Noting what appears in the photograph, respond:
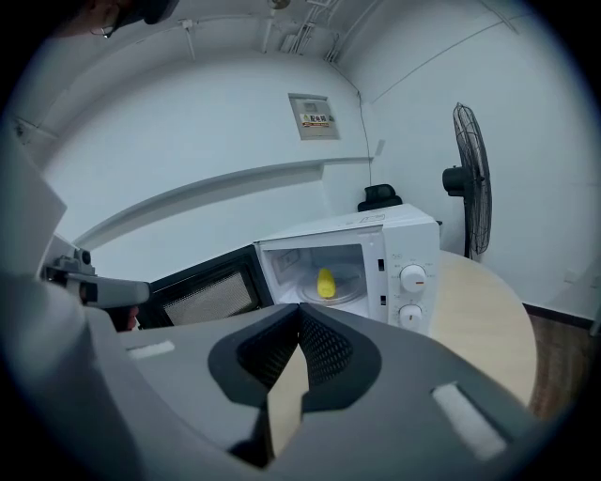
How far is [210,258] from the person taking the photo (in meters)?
0.315

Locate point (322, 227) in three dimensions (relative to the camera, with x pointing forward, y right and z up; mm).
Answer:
(334, 51, 21)

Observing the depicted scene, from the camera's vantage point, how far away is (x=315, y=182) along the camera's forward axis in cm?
132.8

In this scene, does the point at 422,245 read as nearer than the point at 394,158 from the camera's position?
Yes

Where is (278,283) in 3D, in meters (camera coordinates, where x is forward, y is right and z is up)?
(0.448, -0.075, -0.153)

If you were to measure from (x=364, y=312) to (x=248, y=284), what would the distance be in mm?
323

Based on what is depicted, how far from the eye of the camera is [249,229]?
1.167 metres

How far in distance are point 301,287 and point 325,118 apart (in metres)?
1.560

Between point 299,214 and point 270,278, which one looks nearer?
point 270,278

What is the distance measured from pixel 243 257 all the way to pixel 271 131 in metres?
1.140

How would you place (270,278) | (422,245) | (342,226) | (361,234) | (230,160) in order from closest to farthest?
(422,245), (361,234), (342,226), (270,278), (230,160)

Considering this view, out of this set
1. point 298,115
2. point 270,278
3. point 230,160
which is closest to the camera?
point 270,278

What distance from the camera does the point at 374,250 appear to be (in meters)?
0.235

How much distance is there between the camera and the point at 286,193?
4.093 ft

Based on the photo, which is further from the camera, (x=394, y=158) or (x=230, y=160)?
(x=394, y=158)

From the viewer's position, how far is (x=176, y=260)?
0.974 meters

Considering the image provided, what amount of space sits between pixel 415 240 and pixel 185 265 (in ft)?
4.743

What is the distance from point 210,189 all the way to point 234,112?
0.686m

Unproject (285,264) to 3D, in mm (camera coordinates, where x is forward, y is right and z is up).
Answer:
(520, -61, -104)

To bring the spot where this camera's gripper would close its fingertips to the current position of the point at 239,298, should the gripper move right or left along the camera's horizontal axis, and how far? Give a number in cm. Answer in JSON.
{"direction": "left", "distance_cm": 17.2}

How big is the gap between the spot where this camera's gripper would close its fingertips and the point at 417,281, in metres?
0.182

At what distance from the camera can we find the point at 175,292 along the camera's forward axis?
25.0cm

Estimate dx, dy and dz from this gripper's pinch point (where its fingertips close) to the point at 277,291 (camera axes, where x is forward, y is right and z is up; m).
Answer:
(0.332, -0.070, -0.126)

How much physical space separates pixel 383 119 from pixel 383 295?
174.0 centimetres

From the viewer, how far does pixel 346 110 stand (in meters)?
1.216

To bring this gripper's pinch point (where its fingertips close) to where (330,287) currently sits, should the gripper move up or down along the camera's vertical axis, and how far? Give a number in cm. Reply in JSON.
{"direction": "down", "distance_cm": 8.2}

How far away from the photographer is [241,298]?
0.379 m
